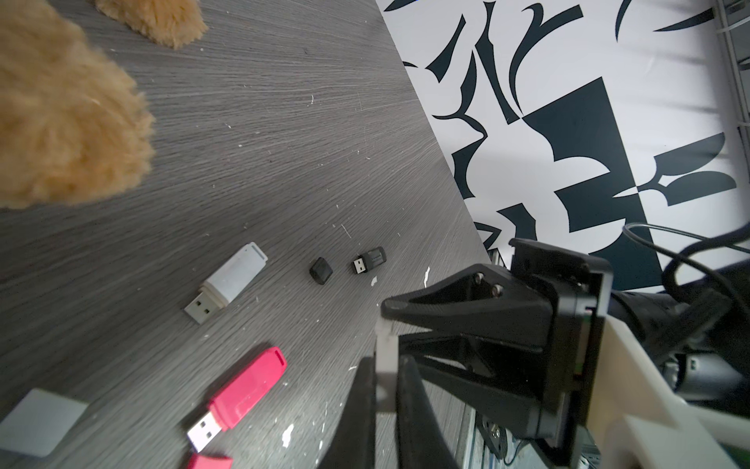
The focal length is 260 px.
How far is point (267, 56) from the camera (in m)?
0.249
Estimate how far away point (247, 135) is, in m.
0.206
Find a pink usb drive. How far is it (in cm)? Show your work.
Location: (240, 394)
Endpoints: (224, 387), (249, 411)
Apparent size = √((249 - 224)² + (411 - 387)²) = 35 px
True size ≈ 1.9 cm
Distance = focal length × true size / apparent size = 260 × 1.9 / 35 = 14.1 cm
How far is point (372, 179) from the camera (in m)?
0.331
